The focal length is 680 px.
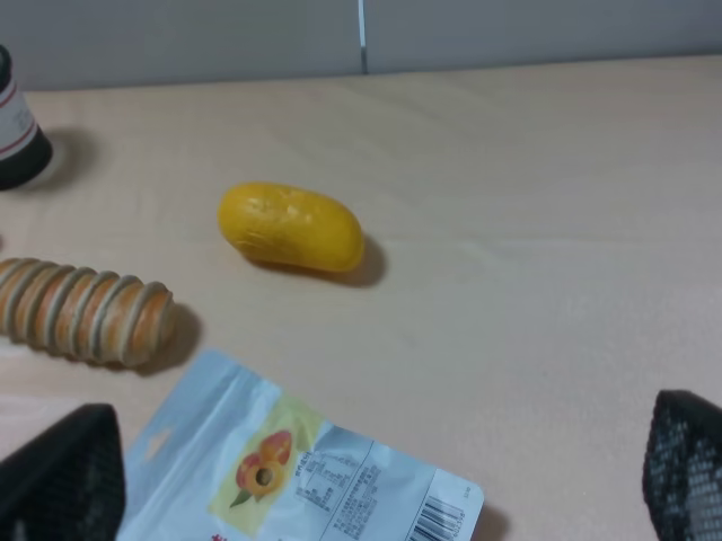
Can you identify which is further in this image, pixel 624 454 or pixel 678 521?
pixel 624 454

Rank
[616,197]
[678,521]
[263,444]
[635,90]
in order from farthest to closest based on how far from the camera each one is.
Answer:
[635,90] > [616,197] > [263,444] > [678,521]

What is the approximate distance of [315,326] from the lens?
0.49 metres

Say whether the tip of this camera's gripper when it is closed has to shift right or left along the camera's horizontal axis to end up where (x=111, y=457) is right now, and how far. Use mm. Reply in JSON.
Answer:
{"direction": "left", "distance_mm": 44}

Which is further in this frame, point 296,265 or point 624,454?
point 296,265

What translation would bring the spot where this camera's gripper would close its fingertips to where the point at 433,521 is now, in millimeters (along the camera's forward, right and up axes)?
(252, 36, -103)

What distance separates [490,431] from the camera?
428 mm

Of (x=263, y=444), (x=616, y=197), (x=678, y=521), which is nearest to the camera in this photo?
(x=678, y=521)

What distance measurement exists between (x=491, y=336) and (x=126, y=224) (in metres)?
0.31

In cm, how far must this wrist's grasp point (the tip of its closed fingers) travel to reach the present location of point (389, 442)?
31.7

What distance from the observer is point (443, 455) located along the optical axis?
42.0 centimetres

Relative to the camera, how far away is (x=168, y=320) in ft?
1.53

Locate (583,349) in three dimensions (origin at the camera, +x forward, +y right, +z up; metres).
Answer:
(0.461, 0.152, -0.051)

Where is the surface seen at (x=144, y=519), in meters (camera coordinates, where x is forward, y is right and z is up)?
(0.388, -0.121, -0.138)

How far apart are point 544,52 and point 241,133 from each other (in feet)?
0.99

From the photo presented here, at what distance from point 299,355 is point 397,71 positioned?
34.2 centimetres

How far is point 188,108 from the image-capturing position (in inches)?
26.00

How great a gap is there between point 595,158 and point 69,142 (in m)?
0.47

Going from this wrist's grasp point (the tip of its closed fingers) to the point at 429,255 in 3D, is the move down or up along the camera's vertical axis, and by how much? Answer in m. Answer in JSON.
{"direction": "up", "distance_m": 0.046}

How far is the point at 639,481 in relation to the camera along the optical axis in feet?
0.39

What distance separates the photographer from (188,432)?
411 millimetres

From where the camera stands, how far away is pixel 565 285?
19.55 inches

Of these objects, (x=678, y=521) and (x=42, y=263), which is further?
(x=42, y=263)

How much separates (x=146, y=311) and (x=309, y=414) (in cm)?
13.6

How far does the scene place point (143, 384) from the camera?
0.46m

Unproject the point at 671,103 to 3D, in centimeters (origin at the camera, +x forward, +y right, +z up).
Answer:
(62.1, 28.3, 15.5)

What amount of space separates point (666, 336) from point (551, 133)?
0.727 feet
